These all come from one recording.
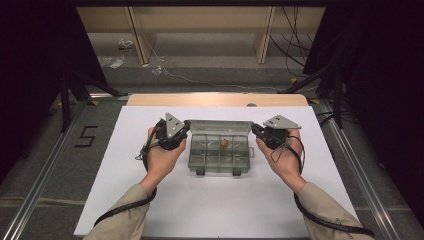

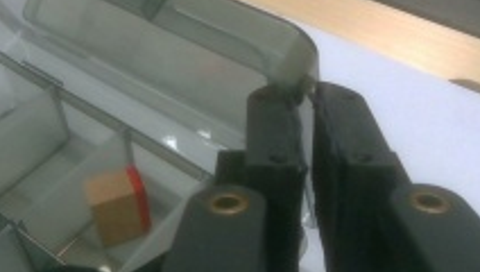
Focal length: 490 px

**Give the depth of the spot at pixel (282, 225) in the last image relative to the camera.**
The spot at pixel (282, 225) in the last image sits about 7.8 cm away.

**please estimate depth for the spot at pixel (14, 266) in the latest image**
Somewhere near 21.2 cm.

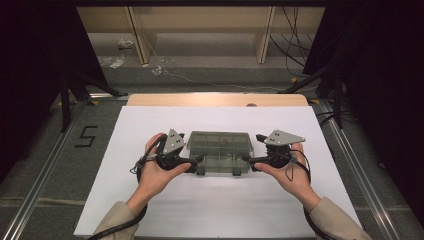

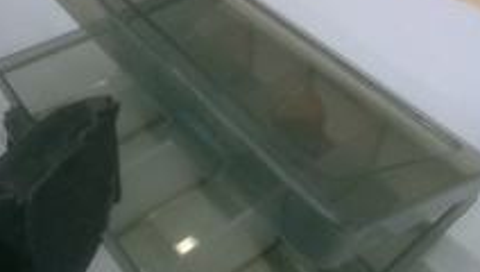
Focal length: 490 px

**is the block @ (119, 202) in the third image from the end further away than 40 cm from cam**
Nope

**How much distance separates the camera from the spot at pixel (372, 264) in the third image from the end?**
Somewhere near 7.9 cm.

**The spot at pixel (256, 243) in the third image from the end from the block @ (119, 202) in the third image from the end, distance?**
Just about 16.2 cm.

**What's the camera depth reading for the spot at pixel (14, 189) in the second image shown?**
Around 25.9 cm.

